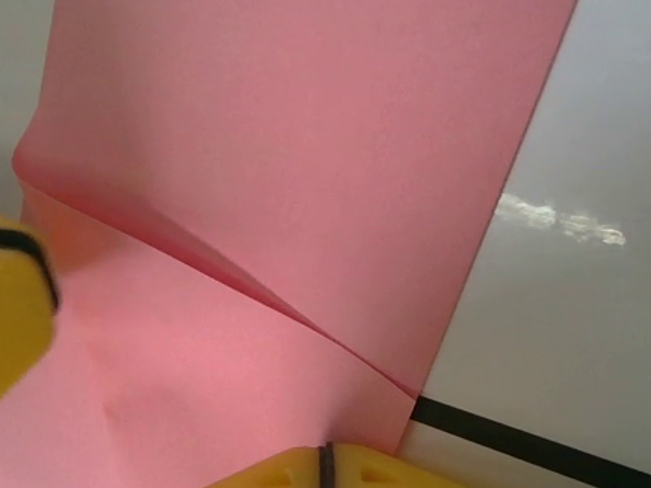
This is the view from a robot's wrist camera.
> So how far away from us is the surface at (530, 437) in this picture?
approximately 7.8 cm
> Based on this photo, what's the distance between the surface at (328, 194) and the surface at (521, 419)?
approximately 4.2 cm
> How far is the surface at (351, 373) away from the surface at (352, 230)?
approximately 2.2 cm
